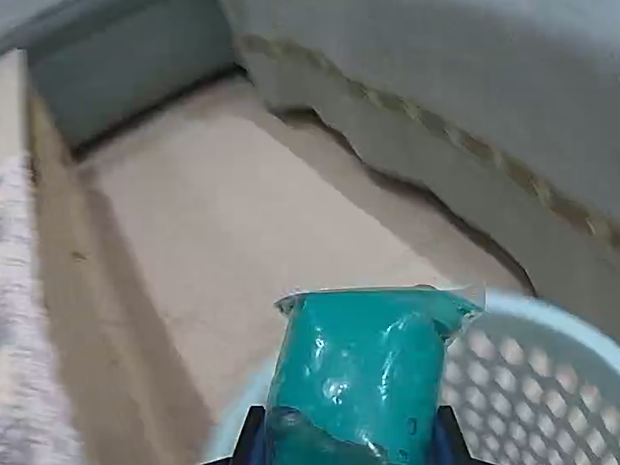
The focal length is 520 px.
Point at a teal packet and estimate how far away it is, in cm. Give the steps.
Pixel: (353, 400)
Opposite edges: (272, 382), (438, 399)
Size in the image = sqrt((438 - 272)^2 + (399 - 382)^2) = 167 px
True size ≈ 3.7 cm
Depth = focal length * true size / size in the image = 520 * 3.7 / 167 = 11.5 cm
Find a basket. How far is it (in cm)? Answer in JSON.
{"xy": [545, 396], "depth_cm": 33.5}
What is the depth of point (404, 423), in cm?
10.7
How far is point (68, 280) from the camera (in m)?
0.42
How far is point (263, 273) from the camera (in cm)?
84.3
